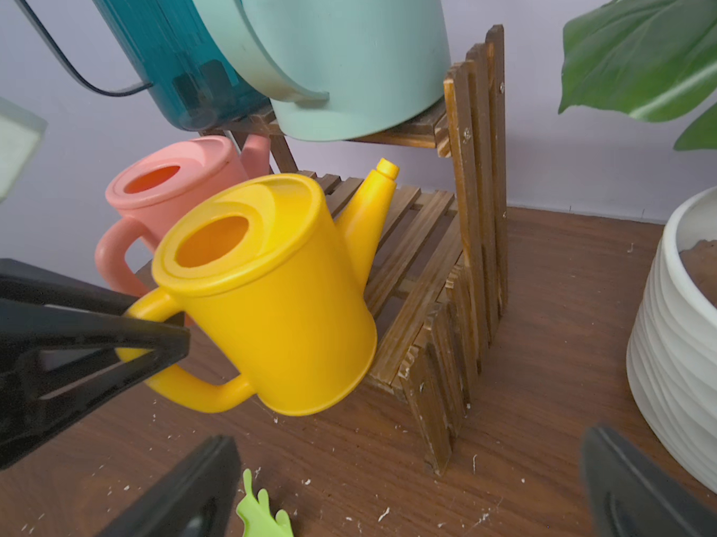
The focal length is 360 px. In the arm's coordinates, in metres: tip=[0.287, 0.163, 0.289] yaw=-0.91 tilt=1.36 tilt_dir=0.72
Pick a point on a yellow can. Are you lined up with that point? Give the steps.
Yellow can: at (268, 290)
Going straight down, the gripper lands: below the image
Gap right in the image ≈ -0.071 m
Gap up in the image ≈ 0.085 m
Image right, in the arm's axes = (cos(yaw), sin(yaw)) = (cos(-0.91), sin(-0.91)) = (0.614, -0.790)
Image up, in the arm's axes = (-sin(yaw), cos(yaw)) = (0.790, 0.614)
Move = gap right × image right + gap up × image up = -0.071 × (0.614, -0.790) + 0.085 × (0.790, 0.614) = (0.024, 0.108) m
Target = tip + move = (0.287, 0.163) + (0.024, 0.108) = (0.311, 0.271) m
Length of the move = √(0.024² + 0.108²) = 0.111 m
Lined up (within 0.02 m)? 0.111 ≥ 0.02, so no
